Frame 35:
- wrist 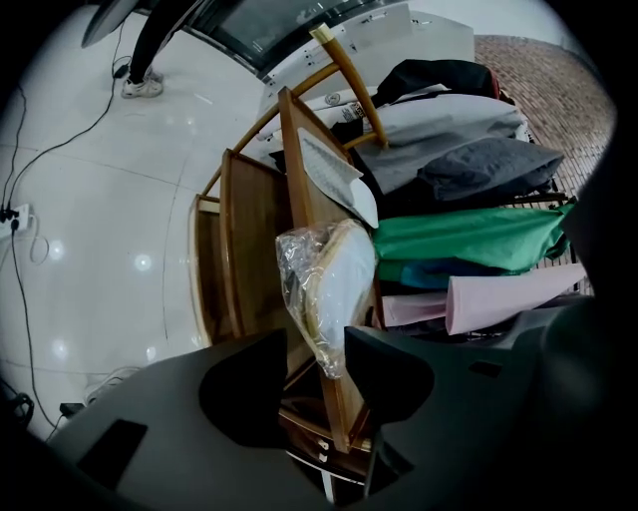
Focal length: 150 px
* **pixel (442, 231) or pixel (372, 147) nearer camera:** Pixel (442, 231).
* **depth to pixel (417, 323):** 382 millimetres.
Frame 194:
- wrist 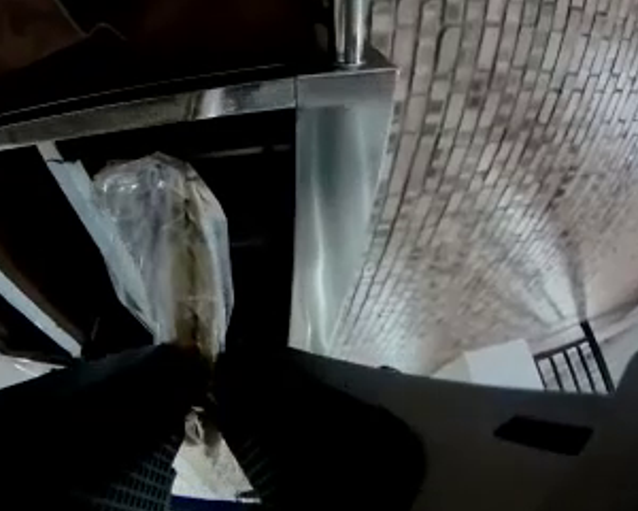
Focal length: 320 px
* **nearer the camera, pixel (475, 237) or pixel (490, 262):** Pixel (475, 237).
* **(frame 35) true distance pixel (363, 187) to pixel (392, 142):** 227 millimetres.
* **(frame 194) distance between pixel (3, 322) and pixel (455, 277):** 1844 millimetres.
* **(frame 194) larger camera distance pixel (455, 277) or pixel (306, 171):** Pixel (455, 277).
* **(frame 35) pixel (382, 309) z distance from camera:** 375 millimetres.
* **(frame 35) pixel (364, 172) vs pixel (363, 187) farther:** Pixel (364, 172).
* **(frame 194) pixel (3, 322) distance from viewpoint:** 638 millimetres.
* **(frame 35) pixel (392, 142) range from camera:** 380 millimetres.
